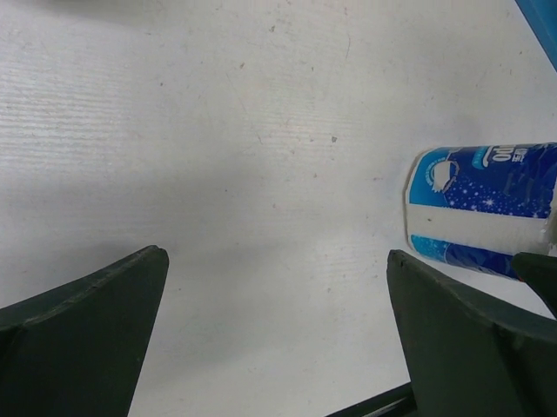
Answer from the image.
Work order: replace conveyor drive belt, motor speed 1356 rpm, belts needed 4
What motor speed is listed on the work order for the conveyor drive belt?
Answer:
The listed motor speed is 1356 rpm.
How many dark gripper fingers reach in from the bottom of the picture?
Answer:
Two fingers.
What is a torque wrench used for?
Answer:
It is used to tighten bolts or nuts to a set torque.
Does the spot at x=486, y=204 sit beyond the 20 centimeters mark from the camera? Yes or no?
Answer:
Yes.
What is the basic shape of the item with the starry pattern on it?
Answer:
It is roughly a cylinder.
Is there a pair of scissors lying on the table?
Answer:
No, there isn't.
